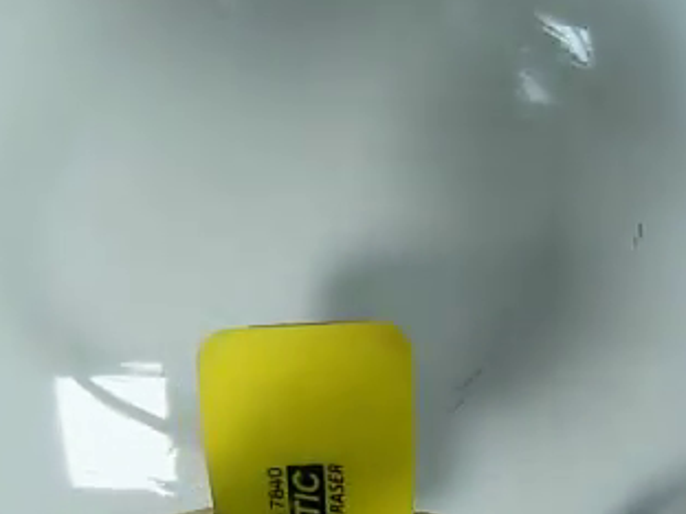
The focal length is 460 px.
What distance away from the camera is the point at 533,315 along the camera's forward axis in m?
0.195

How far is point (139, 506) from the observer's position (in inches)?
6.62

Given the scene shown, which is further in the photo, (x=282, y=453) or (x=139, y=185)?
(x=139, y=185)

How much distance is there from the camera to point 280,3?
0.199 meters

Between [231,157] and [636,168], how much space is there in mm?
204

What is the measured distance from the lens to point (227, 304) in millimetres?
182

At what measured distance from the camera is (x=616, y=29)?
0.720 feet

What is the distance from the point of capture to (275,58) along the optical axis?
0.641 ft

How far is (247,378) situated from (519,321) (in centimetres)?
14.1

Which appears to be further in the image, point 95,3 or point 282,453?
point 95,3

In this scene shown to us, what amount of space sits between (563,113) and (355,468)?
0.199 meters

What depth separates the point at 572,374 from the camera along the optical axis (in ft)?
0.637

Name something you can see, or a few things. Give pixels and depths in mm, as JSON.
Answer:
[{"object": "eraser", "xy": [306, 464], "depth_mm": 90}]

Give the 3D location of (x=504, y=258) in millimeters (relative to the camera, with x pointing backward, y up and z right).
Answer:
(-196, 1, 71)

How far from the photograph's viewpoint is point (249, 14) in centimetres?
19.7

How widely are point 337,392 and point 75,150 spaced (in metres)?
0.168

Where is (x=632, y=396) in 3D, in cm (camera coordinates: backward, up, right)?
(-19.7, -6.6, 15.0)

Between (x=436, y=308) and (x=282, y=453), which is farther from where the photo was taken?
(x=436, y=308)
